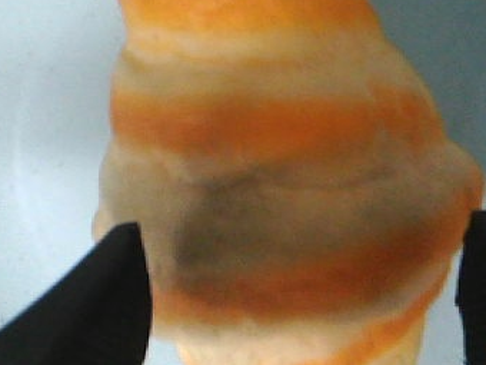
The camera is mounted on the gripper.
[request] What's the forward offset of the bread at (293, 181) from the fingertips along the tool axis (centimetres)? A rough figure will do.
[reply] ~2 cm
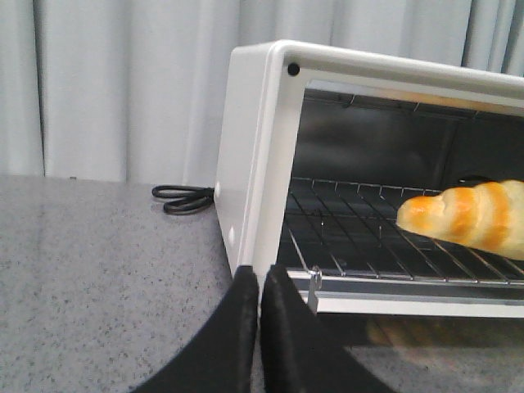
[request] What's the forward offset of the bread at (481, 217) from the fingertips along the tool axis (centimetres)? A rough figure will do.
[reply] ~16 cm
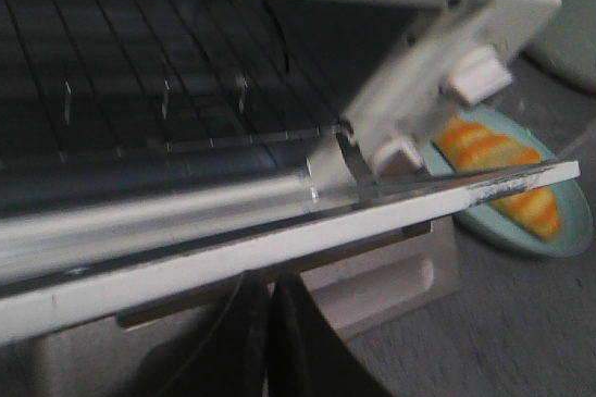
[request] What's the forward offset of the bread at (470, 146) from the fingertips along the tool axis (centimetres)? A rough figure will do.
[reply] ~38 cm
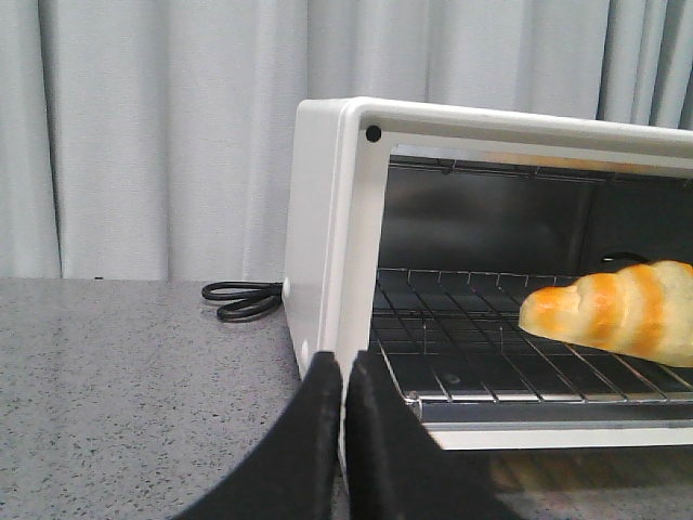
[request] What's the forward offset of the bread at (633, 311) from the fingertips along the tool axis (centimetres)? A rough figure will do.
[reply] ~16 cm
